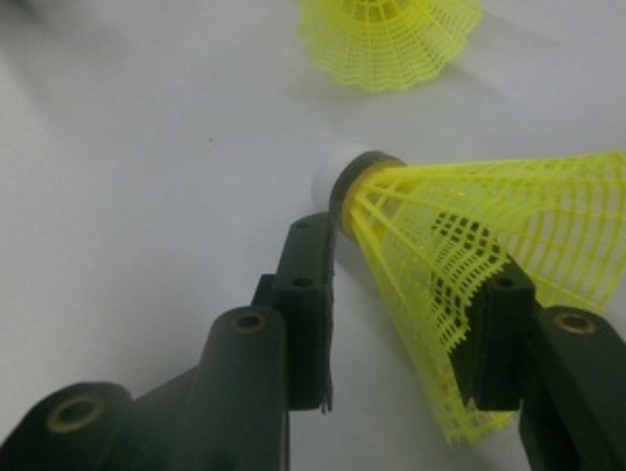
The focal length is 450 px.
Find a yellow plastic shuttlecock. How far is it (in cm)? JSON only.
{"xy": [388, 23], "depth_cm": 18.7}
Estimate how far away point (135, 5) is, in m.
0.238
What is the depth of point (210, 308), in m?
0.135
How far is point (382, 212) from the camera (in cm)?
9.6
